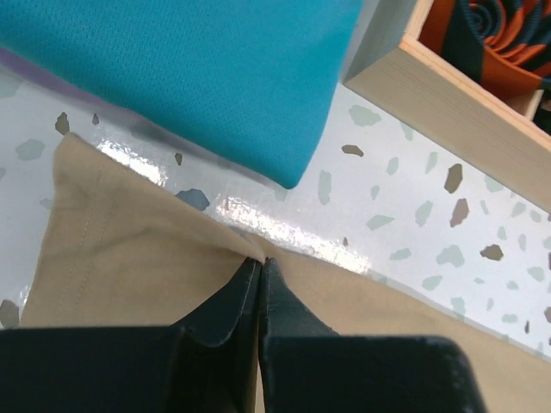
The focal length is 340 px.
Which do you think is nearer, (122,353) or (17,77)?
(122,353)

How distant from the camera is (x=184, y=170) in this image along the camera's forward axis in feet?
0.564

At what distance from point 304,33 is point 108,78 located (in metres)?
0.079

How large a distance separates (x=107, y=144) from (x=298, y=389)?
0.164 metres

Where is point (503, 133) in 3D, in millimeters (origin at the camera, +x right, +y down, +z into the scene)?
(115, -39, 172)

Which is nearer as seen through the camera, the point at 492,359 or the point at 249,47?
the point at 249,47

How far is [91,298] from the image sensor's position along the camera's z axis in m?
0.161

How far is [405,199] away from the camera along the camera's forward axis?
0.208m

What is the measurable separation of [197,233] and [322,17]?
115 millimetres

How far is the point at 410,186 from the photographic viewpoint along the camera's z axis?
20.9 centimetres

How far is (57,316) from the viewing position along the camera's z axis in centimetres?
15.8

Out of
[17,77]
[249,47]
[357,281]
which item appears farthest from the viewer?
[357,281]

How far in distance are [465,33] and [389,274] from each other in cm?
13.3

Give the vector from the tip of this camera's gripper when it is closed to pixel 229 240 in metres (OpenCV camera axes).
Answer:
(-0.018, -0.008, 0.025)

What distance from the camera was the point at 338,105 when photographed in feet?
0.636

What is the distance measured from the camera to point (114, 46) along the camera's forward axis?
0.104m

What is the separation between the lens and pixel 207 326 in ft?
0.247

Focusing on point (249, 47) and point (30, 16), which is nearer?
point (30, 16)

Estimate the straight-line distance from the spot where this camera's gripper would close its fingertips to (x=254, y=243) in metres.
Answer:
0.034

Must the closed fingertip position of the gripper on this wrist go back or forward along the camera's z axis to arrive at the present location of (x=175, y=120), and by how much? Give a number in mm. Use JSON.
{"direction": "back", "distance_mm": 28}

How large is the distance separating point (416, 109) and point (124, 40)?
0.149 m

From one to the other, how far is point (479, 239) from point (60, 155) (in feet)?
0.825

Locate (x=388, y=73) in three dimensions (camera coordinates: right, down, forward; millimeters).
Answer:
(53, -67, 165)

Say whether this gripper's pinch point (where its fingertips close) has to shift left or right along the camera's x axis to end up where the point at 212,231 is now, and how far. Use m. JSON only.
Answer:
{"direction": "left", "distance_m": 0.027}

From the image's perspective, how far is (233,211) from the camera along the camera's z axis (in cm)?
17.9

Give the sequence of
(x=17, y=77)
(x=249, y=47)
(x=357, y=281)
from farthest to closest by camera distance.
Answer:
(x=357, y=281), (x=17, y=77), (x=249, y=47)

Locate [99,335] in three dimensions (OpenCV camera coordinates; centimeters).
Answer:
(-1.8, 1.3, 3.4)
